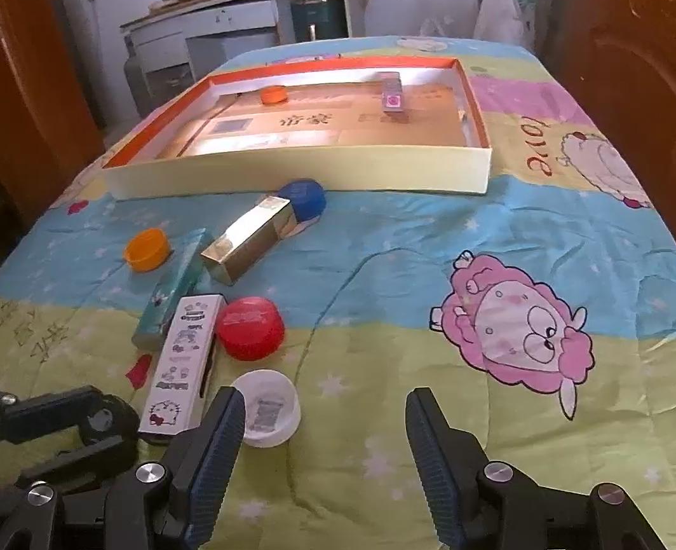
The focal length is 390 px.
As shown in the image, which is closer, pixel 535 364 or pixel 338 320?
pixel 535 364

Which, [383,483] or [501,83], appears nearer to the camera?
[383,483]

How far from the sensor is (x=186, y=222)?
0.257 m

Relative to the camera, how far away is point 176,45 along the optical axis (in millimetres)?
1620

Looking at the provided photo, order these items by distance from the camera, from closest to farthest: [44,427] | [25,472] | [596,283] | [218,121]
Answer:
1. [25,472]
2. [44,427]
3. [596,283]
4. [218,121]

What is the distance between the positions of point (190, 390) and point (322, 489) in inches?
2.67

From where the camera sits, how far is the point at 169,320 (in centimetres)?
18.3

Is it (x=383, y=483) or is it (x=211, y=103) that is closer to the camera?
(x=383, y=483)

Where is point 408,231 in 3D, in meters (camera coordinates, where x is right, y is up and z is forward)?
(0.040, 0.025, 0.220)

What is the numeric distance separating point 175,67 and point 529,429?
2.239 meters

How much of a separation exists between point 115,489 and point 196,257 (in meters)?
0.166

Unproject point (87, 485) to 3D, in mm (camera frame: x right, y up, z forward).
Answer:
(-96, -80, 112)

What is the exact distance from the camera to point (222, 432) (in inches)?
3.64

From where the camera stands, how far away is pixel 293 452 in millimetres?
138

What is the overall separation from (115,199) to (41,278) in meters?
0.096

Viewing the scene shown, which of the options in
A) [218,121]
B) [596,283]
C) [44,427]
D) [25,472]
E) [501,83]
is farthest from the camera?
[501,83]

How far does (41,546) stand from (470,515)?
0.084 metres

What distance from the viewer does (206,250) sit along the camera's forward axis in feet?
0.676

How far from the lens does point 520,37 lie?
114.3 cm

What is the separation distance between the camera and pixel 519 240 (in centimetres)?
20.6

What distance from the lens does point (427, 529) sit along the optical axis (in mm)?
111

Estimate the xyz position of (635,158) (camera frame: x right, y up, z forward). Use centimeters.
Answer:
(57.7, 23.3, 57.7)

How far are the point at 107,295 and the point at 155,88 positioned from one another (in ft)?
7.036
